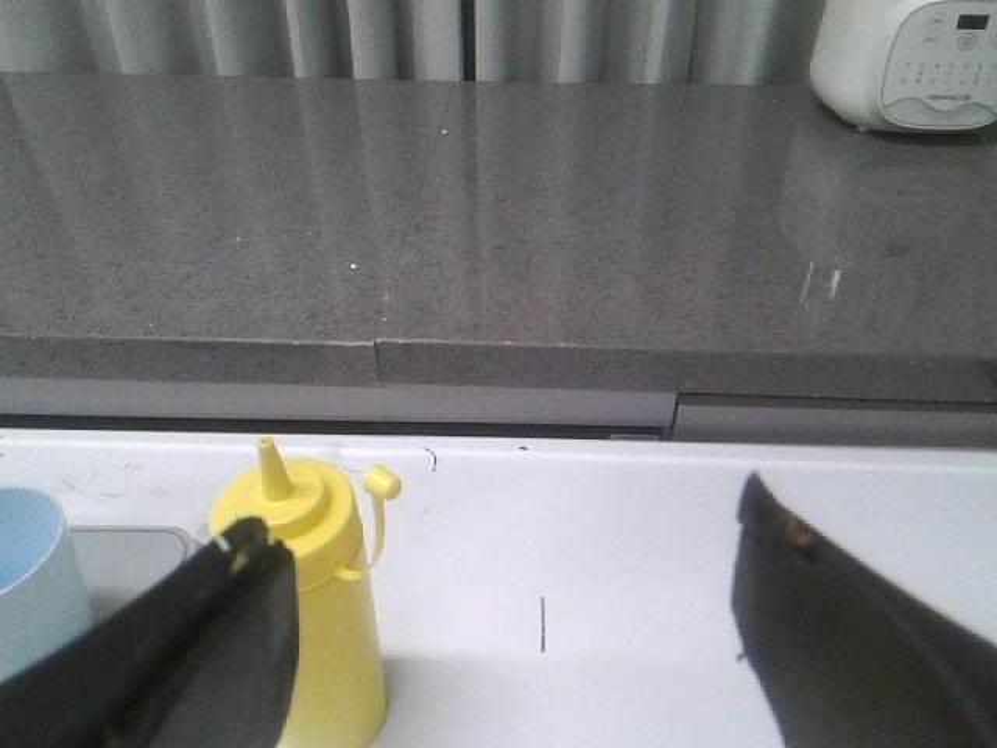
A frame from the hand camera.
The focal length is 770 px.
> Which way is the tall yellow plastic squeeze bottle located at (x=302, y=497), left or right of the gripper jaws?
left
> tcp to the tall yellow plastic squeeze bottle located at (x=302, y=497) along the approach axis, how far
approx. 7.1 in
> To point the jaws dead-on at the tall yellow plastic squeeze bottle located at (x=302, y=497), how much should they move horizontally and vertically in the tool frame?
left by 3.3 in, then down by 3.8 in
